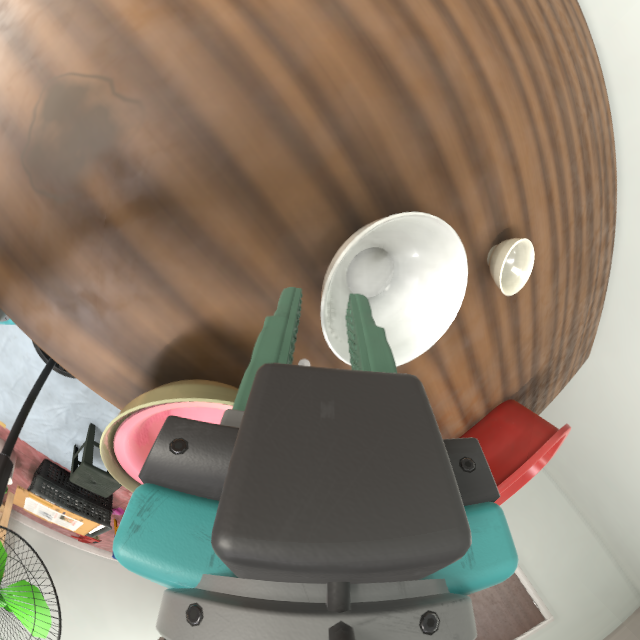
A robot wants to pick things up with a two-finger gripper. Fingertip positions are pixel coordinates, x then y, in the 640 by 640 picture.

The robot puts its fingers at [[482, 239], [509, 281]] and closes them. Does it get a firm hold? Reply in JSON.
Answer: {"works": true}

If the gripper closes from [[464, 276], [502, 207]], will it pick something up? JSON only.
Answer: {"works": false, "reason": "slips"}

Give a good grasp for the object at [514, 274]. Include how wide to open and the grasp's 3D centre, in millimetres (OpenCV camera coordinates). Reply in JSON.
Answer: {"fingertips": [[485, 293], [513, 223]], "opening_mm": 86, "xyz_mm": [198, -67, 264]}

